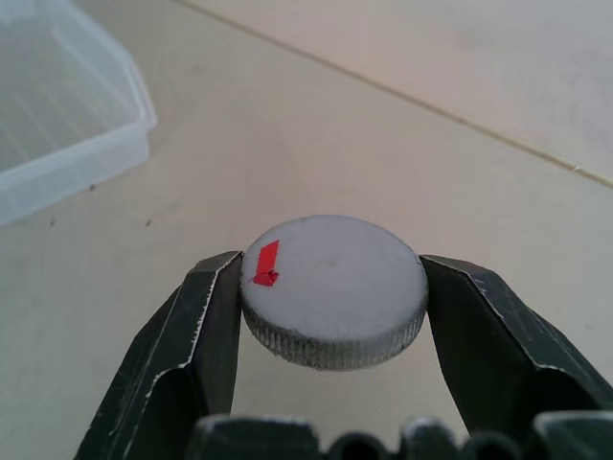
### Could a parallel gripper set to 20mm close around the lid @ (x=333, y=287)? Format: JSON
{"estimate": false}

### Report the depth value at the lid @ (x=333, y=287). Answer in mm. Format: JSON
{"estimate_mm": 87}

